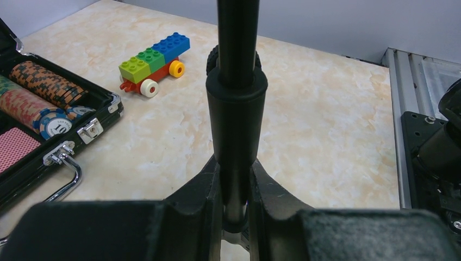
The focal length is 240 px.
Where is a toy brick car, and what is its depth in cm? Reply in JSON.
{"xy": [156, 62], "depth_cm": 36.9}
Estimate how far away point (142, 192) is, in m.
0.274
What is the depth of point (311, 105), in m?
0.387
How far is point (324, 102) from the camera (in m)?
0.394
